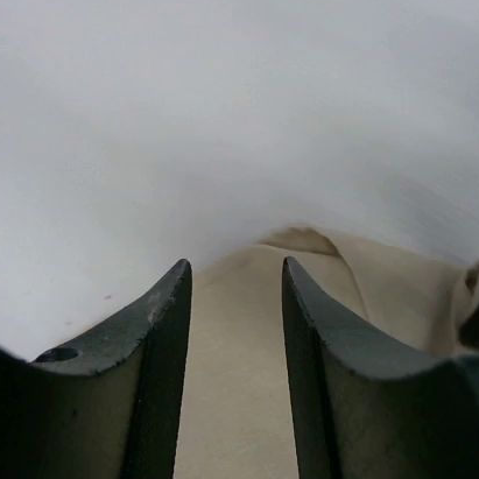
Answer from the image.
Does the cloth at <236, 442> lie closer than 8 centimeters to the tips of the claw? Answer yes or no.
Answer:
no
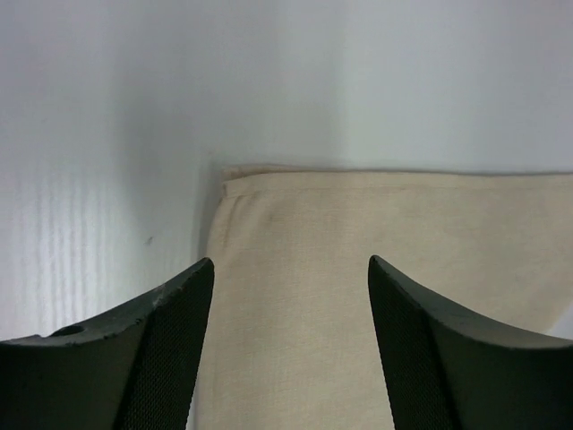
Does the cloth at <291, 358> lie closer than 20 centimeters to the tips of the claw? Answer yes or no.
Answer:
yes
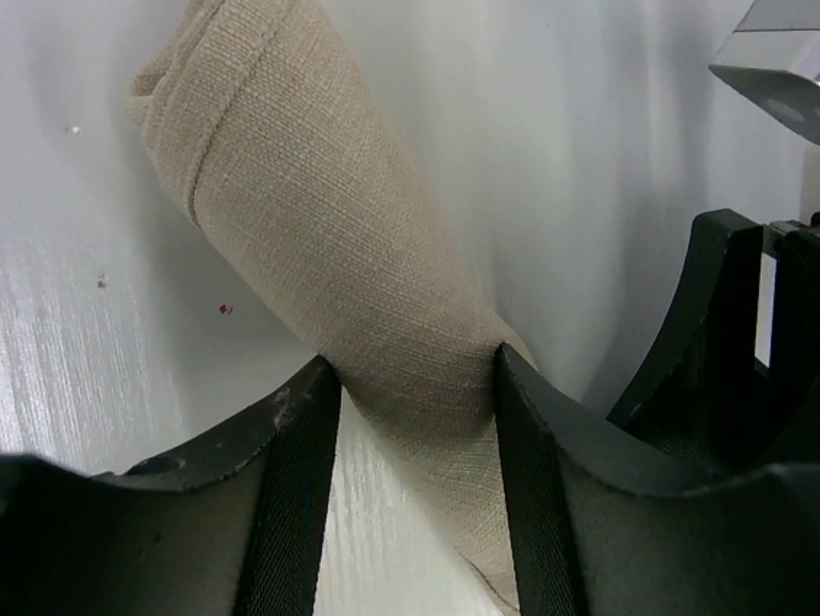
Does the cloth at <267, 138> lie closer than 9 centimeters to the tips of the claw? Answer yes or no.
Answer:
yes
